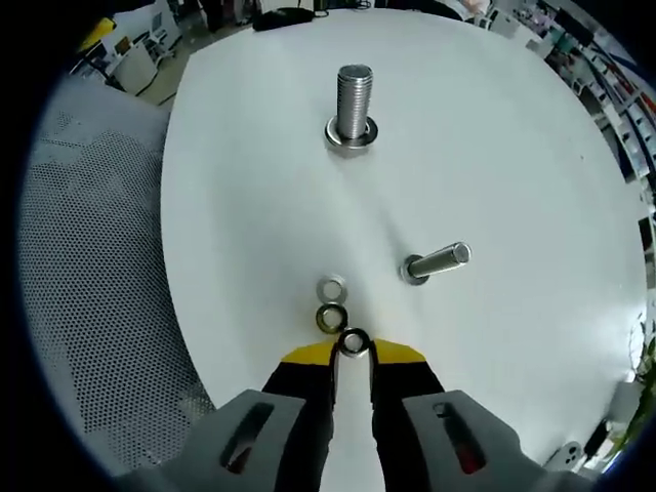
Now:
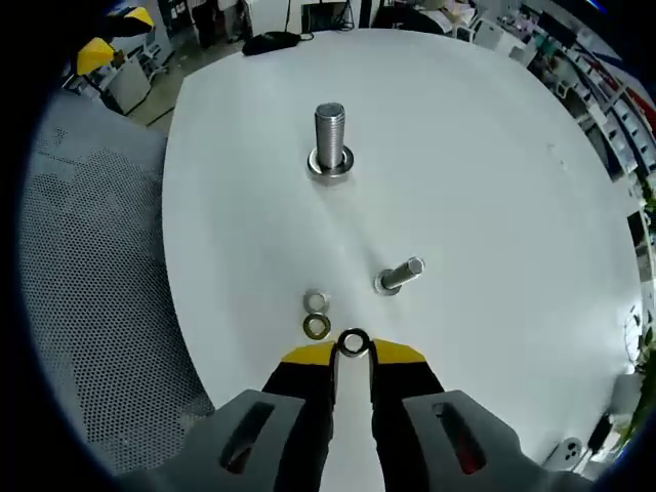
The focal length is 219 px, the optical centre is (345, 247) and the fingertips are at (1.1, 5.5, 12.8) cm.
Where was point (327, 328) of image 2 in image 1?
[344, 320]
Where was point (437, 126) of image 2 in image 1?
[462, 107]
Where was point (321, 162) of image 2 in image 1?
[341, 131]
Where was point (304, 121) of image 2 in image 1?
[320, 92]
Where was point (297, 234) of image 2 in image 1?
[311, 212]
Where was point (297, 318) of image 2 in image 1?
[309, 309]
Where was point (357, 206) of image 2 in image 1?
[378, 182]
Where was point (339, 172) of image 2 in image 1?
[361, 144]
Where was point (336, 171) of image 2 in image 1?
[357, 143]
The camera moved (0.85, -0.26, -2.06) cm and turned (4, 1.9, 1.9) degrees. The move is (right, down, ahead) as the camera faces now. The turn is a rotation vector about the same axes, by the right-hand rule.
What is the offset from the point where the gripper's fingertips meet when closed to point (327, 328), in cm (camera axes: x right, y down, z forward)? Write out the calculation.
Match in image 1: (344, 320)
Lens distortion: too large to triangulate
Depth by eye ≈ 14.2 cm
Right of the camera ≈ -1.2 cm
Down from the camera ≈ 5.5 cm
Offset = (right, down, depth) − fingertips = (-1.2, 5.5, 14.2) − (1.1, 5.5, 12.8) = (-2.3, 0.0, 1.4) cm
Would the fingertips close on that exact spot? maybe
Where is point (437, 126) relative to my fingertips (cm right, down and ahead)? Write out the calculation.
Match in image 1: (462, 107)
Lens distortion: too large to triangulate
Depth by eye ≈ 20.7 cm
Right of the camera ≈ 10.6 cm
Down from the camera ≈ -13.9 cm
Offset = (right, down, depth) − fingertips = (10.6, -13.9, 20.7) − (1.1, 5.5, 12.8) = (9.5, -19.4, 7.9) cm
Would the fingertips close on that exact spot? no
